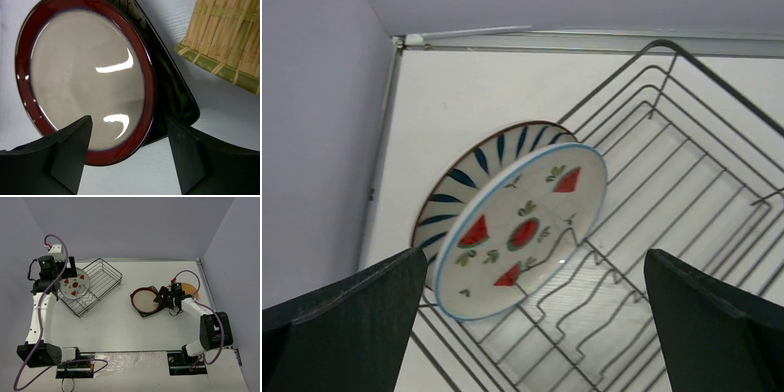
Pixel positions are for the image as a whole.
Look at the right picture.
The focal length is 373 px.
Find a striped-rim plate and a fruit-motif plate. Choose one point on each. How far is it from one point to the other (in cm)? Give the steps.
Striped-rim plate: pixel (459, 174), depth ≈ 30.0 cm
Fruit-motif plate: pixel (524, 228), depth ≈ 34.8 cm
Gap across the image ≈ 6.7 cm
Depth gap = 34.8 − 30.0 = 4.8 cm
Total distance = √(gap across the image² + depth gap²) = √(6.7² + 4.8²) = 8.2 cm
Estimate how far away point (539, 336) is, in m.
0.426
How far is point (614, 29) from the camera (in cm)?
54.6
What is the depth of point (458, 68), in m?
0.534
